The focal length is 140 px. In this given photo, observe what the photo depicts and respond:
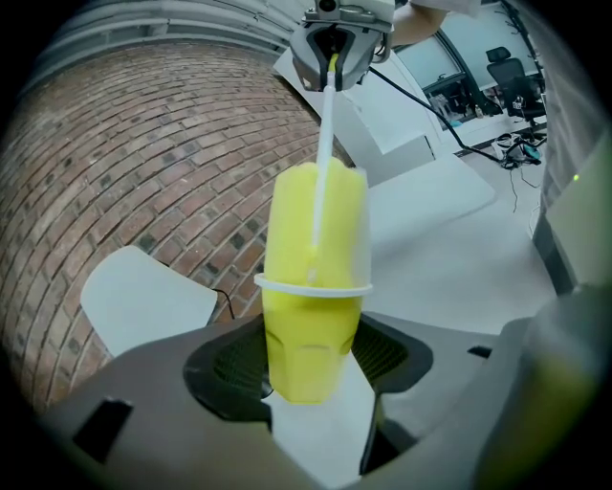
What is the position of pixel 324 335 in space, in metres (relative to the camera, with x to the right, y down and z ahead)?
(0.008, 0.043, 0.061)

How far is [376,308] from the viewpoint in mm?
237

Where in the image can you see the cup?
[315, 286]

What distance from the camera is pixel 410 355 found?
36 mm

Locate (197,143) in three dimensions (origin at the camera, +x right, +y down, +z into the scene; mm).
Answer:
(-383, -349, 372)

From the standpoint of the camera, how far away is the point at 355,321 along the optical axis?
0.068 m

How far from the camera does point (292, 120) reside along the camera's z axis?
77.5 cm

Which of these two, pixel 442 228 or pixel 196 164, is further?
pixel 196 164

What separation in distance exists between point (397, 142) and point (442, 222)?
1.101m

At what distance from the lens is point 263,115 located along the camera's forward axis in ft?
2.012

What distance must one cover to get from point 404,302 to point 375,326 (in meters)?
0.206

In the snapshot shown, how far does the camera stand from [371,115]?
87.2 cm

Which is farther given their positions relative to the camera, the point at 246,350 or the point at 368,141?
the point at 368,141

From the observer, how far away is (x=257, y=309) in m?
0.412

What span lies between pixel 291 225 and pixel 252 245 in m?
0.423

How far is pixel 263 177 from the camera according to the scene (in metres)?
0.540

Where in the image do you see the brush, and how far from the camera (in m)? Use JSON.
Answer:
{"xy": [315, 230], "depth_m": 0.065}

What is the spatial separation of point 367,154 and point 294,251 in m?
1.276

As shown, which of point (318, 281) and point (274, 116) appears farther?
point (274, 116)
